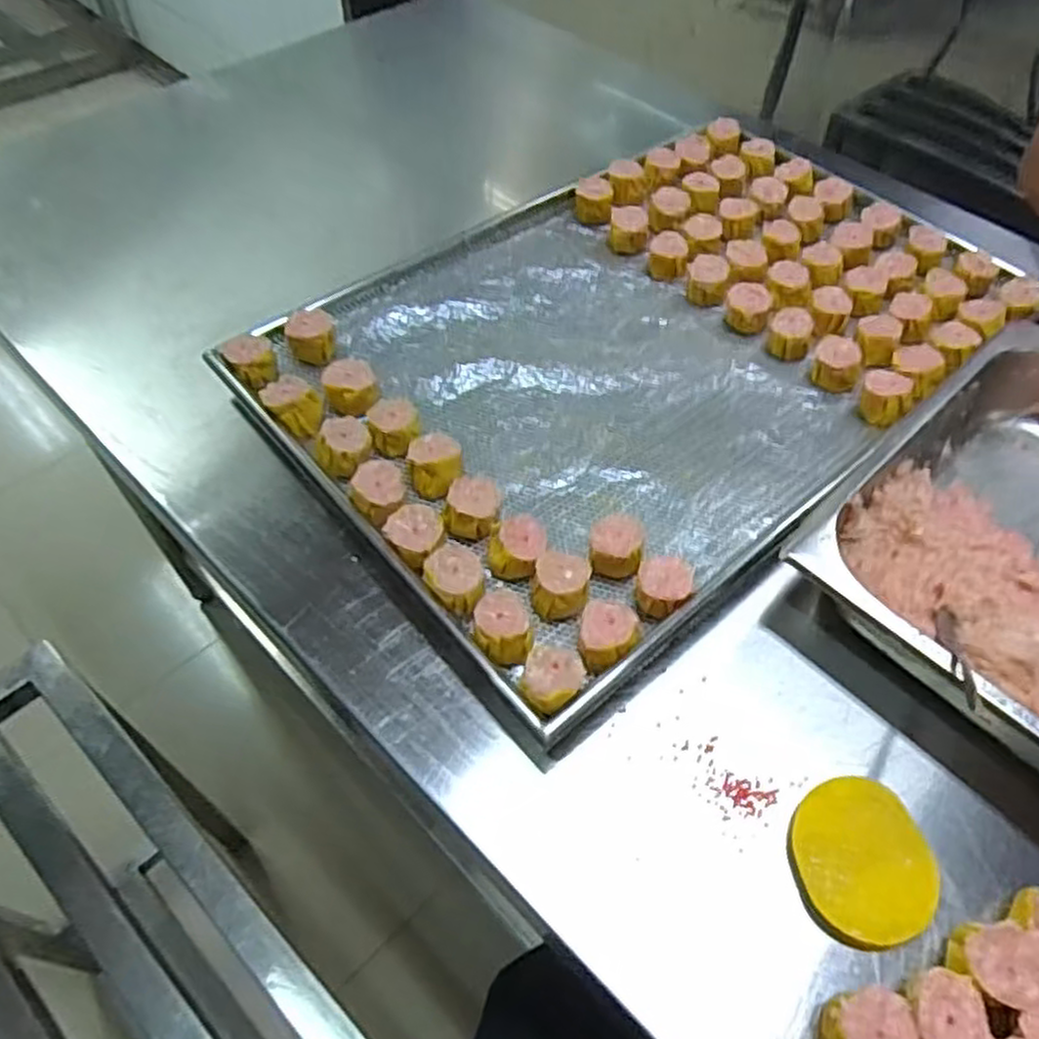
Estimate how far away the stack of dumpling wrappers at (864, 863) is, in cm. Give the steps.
Opposite edges: (865, 776), (865, 951)
True span ~ 9.6 cm
Apparent span = 951 - 776 = 175 px
Focal length ~ 770 px
Depth = focal length * true span / apparent span = 770 * 9.6 / 175 = 42.2 cm
